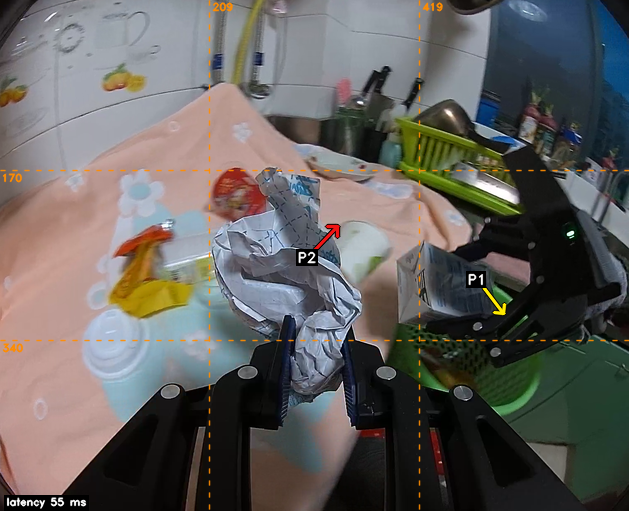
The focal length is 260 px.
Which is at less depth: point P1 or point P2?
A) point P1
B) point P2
A
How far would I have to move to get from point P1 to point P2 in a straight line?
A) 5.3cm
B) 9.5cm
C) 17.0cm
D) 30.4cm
D
